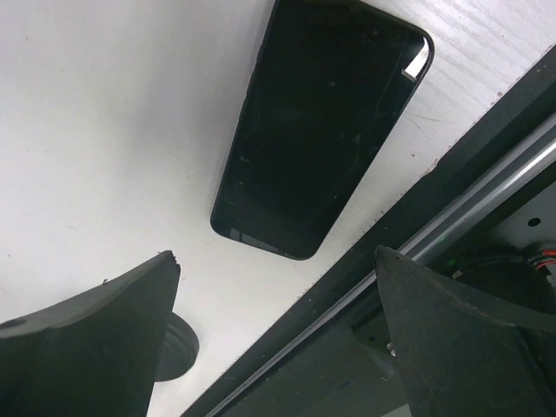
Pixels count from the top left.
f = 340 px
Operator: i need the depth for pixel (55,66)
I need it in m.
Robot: Maybe 0.165 m.
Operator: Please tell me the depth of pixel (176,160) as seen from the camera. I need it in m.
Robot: It's about 0.192 m away.
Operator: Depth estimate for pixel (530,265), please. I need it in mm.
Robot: Maybe 193 mm.
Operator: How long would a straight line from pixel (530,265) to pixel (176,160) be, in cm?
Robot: Best guess: 21.1 cm.
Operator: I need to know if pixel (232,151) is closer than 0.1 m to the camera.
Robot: no
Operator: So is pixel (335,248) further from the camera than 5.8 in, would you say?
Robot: yes
